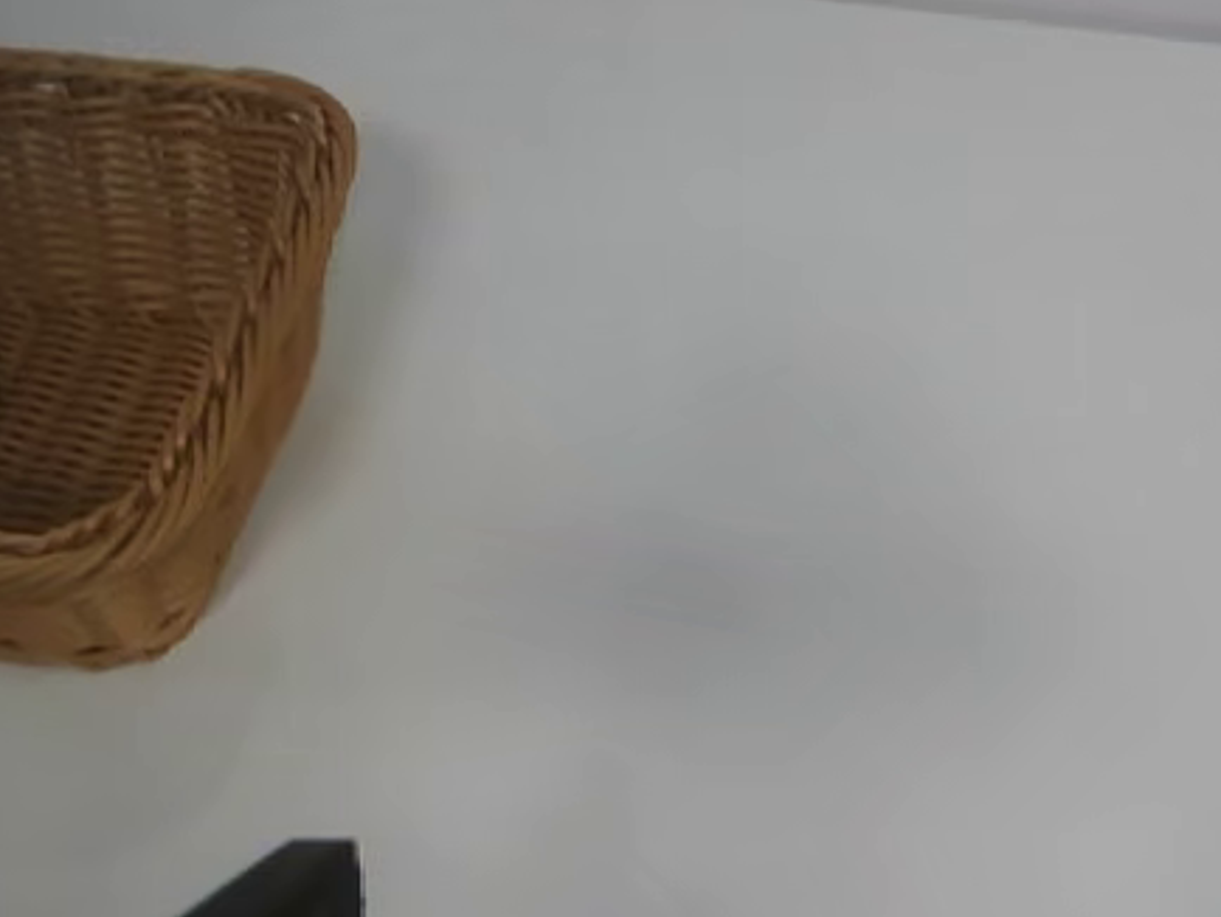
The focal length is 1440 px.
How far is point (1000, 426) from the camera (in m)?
0.49
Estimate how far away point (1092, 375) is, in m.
0.51
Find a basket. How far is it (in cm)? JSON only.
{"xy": [122, 223], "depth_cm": 46.4}
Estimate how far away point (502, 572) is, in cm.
44.9
